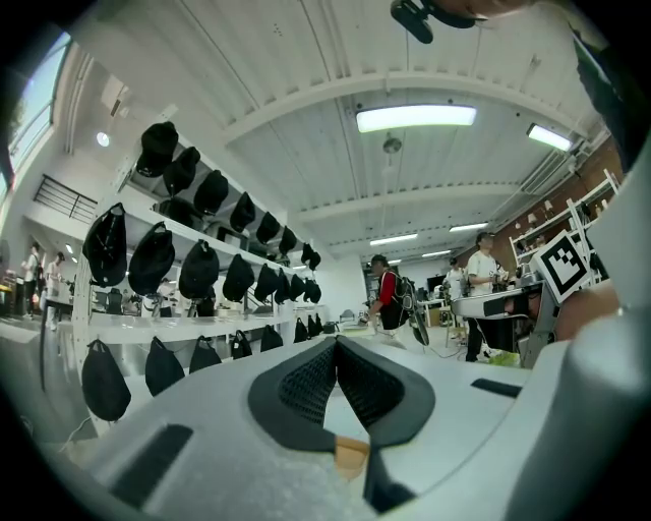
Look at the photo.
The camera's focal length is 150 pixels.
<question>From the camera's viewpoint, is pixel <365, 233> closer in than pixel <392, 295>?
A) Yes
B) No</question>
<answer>B</answer>
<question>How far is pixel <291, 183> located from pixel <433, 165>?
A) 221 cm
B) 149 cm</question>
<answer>A</answer>
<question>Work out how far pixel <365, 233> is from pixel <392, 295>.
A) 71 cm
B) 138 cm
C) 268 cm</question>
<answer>C</answer>
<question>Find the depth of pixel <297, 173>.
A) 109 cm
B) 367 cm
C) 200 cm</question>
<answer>C</answer>
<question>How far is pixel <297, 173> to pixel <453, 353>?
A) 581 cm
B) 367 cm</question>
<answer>B</answer>
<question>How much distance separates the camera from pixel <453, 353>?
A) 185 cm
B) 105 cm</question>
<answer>A</answer>
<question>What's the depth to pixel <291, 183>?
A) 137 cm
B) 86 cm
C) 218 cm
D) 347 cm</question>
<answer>C</answer>
